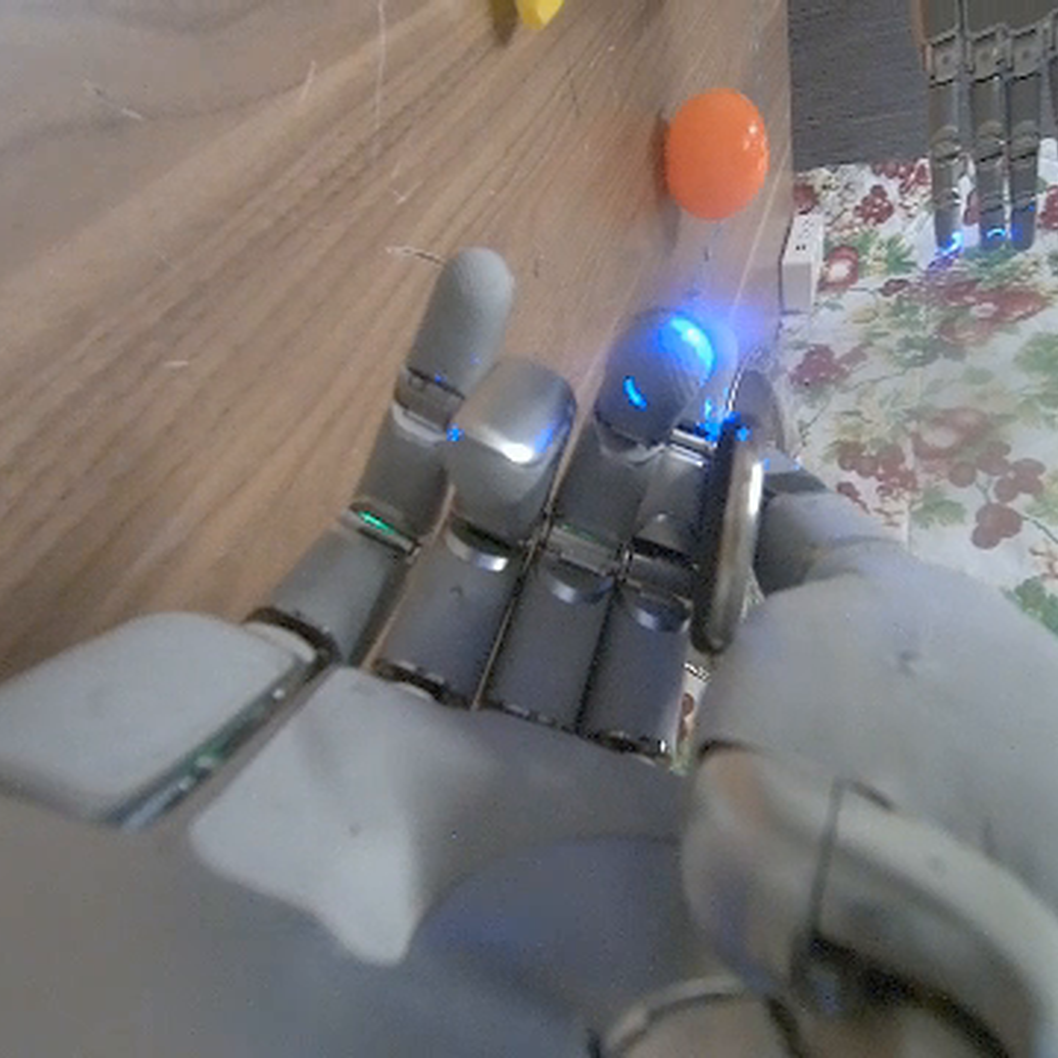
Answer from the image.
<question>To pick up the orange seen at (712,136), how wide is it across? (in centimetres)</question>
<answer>About 7 centimetres.</answer>
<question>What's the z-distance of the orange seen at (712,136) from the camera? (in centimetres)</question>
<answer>About 44 centimetres.</answer>
